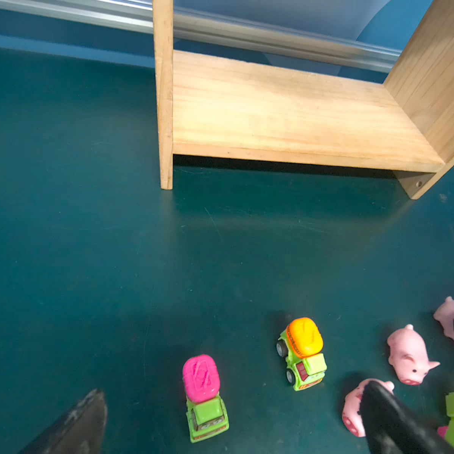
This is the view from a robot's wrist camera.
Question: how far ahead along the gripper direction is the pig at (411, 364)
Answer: 10.4 cm

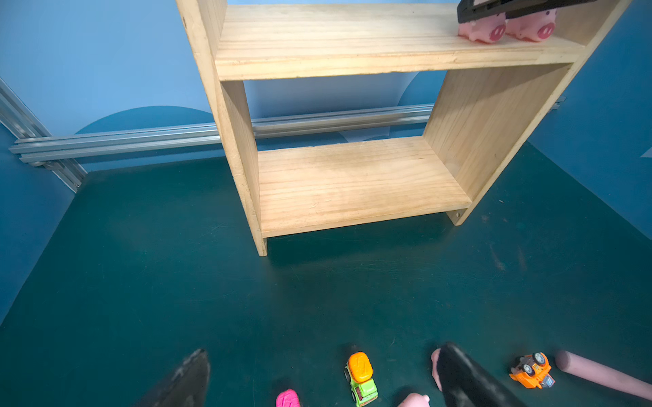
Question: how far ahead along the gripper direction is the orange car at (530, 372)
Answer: 11.8 cm

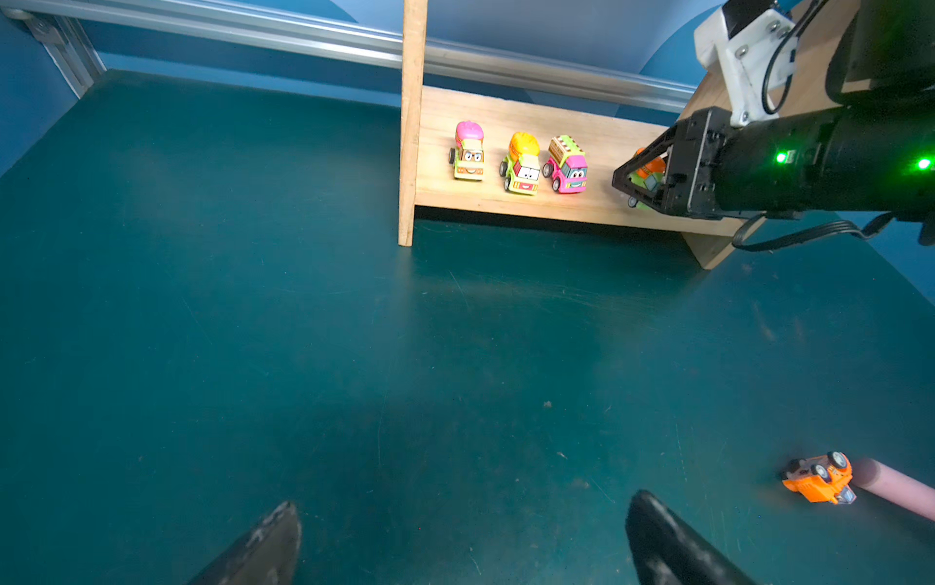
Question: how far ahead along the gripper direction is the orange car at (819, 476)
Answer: 11.7 cm

